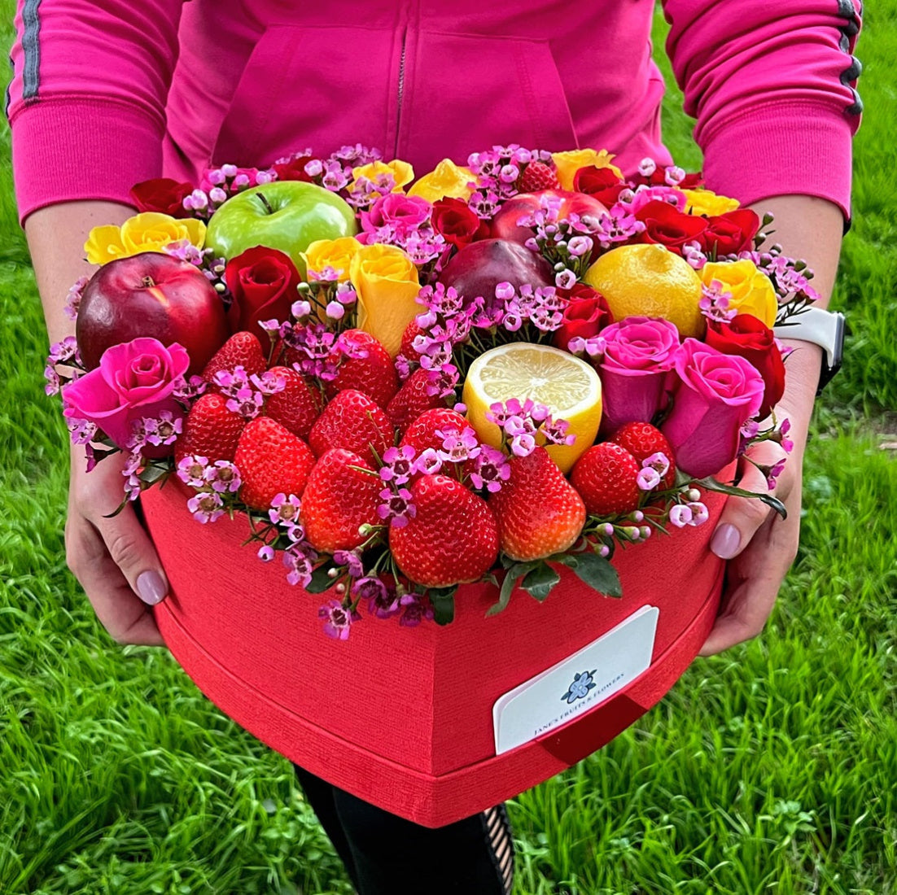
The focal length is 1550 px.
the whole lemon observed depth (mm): 703
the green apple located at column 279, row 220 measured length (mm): 71
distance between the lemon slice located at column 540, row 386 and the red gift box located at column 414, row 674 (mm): 136
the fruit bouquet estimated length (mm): 328
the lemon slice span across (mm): 60
